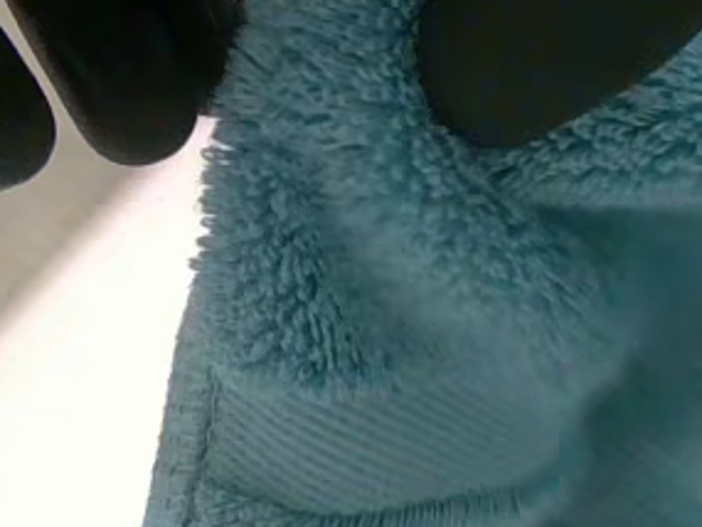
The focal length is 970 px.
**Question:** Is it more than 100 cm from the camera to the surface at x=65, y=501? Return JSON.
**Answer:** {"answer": false}

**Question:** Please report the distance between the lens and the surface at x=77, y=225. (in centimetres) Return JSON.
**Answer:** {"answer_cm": 70.6}

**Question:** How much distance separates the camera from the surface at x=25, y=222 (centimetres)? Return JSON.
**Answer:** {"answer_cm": 68.5}

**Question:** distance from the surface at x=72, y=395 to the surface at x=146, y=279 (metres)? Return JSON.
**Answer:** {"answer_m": 0.083}

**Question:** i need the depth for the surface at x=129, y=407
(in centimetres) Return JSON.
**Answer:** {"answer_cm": 47.9}

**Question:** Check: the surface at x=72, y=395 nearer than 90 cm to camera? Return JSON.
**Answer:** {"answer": true}

